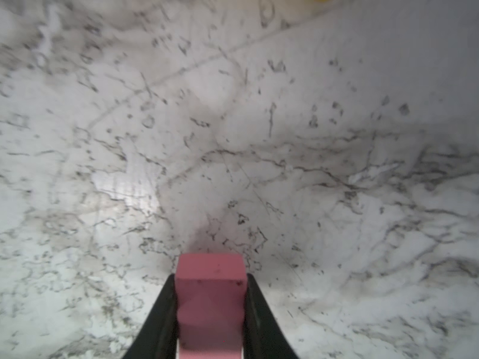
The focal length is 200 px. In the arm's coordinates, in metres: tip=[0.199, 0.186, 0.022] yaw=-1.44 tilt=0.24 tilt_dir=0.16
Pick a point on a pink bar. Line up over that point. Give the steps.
Pink bar: at (210, 279)
Where the gripper would land: (212, 289)
Gap right in the picture ≈ -0.001 m
Gap up in the picture ≈ 0.016 m
Picture right, in the arm's axes = (cos(yaw), sin(yaw)) = (cos(-1.44), sin(-1.44)) = (0.130, -0.991)
Picture up, in the arm's axes = (-sin(yaw), cos(yaw)) = (0.991, 0.130)
Move = gap right × picture right + gap up × picture up = -0.001 × (0.130, -0.991) + 0.016 × (0.991, 0.130) = (0.016, 0.003) m
New position = tip + move = (0.199, 0.186) + (0.016, 0.003) = (0.215, 0.189) m
Length of the move = √(0.016² + 0.003²) = 0.016 m
Already lined up (within 0.02 m)? 0.016 < 0.02, so yes
